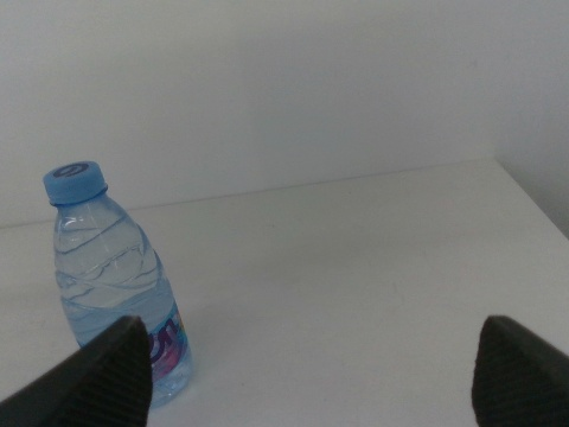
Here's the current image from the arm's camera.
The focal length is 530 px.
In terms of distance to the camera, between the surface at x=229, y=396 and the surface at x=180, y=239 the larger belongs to the surface at x=180, y=239.
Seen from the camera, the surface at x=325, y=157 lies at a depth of 24.5 inches.
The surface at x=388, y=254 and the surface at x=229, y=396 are 7.9 inches apart.
